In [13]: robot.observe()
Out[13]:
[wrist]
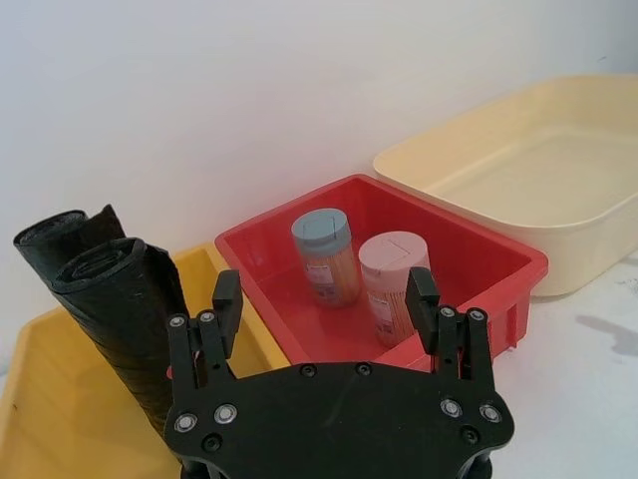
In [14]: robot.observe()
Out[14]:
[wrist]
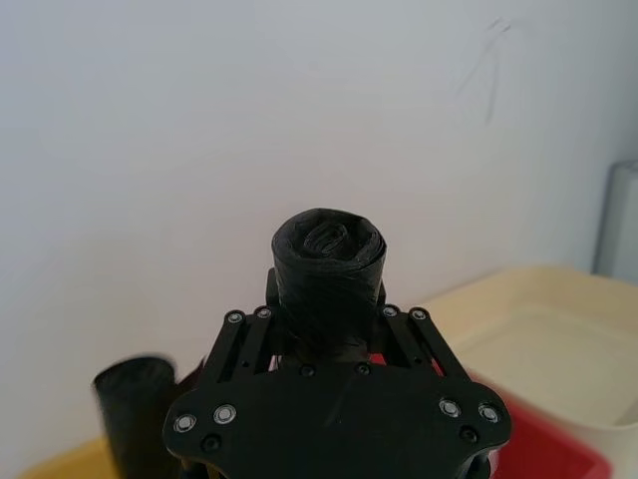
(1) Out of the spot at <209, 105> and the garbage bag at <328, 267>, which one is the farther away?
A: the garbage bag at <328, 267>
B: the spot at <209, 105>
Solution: B: the spot at <209, 105>
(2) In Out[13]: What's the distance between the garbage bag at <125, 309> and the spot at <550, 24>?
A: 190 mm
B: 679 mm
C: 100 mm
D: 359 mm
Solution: B: 679 mm
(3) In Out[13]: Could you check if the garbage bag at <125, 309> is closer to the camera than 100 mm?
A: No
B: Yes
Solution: A: No
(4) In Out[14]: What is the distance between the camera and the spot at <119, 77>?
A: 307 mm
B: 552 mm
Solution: A: 307 mm
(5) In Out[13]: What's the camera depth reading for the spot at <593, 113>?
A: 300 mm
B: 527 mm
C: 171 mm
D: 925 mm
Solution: B: 527 mm
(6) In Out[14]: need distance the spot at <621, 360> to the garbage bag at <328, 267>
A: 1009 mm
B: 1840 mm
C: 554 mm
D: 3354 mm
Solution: C: 554 mm
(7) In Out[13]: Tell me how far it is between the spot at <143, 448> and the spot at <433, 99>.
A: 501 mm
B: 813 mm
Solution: A: 501 mm
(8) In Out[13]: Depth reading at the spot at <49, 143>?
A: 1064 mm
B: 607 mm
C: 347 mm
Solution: C: 347 mm
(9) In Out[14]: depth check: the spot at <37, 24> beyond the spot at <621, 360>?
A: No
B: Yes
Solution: A: No
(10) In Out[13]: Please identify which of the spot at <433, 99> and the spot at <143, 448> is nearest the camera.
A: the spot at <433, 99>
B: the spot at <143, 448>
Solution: B: the spot at <143, 448>
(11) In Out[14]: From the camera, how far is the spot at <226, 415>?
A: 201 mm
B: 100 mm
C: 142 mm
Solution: B: 100 mm
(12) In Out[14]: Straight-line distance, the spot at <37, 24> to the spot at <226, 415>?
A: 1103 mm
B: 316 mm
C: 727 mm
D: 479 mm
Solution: B: 316 mm
